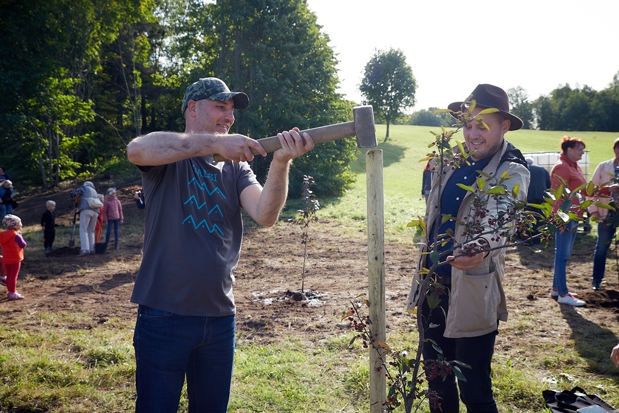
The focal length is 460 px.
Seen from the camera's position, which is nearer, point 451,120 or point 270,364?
point 451,120

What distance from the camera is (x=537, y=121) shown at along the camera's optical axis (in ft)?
261

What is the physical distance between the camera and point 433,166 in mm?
2305

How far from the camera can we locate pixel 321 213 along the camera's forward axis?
1557 centimetres

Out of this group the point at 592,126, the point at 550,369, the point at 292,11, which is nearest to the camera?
the point at 550,369

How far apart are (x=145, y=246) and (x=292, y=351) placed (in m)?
3.11

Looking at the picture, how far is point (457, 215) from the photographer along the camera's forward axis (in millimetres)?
2688

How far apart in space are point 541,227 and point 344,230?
10.5m

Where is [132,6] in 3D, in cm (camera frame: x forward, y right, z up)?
(2181, -850, 956)

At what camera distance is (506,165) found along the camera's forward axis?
8.41ft

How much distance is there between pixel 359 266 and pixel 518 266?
2.96 m

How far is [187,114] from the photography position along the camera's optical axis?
8.25 ft

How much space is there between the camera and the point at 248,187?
2371mm

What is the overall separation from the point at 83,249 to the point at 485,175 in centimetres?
1088

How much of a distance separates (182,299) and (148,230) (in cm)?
39

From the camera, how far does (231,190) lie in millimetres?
2359

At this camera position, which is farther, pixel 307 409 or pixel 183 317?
pixel 307 409

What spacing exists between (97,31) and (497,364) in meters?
22.9

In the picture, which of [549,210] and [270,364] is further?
[270,364]

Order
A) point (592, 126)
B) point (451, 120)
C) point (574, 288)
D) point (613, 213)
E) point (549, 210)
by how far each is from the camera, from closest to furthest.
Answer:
1. point (549, 210)
2. point (451, 120)
3. point (613, 213)
4. point (574, 288)
5. point (592, 126)

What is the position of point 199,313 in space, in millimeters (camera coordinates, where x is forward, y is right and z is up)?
(2105, -510, -495)

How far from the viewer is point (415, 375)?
7.09 feet

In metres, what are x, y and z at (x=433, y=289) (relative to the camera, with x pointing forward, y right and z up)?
(2.20, 0.60, -0.40)
